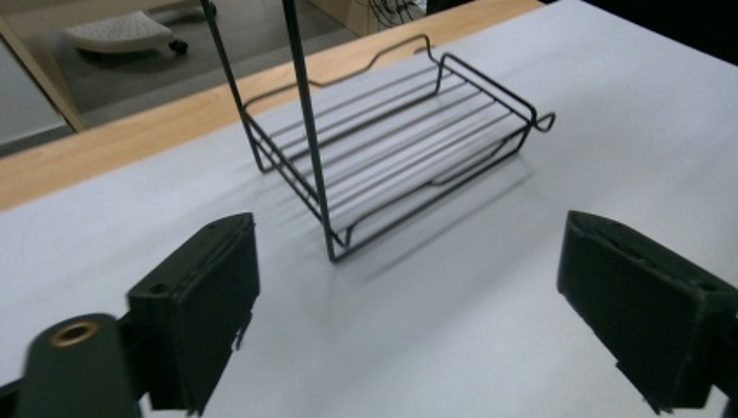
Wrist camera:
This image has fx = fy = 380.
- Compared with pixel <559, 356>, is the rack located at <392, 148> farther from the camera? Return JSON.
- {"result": true}
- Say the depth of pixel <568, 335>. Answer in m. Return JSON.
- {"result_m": 0.23}
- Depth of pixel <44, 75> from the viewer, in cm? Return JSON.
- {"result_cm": 107}
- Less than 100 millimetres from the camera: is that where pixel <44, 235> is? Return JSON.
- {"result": false}
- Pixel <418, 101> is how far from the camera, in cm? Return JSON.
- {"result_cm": 38}
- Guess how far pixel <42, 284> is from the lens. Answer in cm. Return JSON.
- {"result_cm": 24}
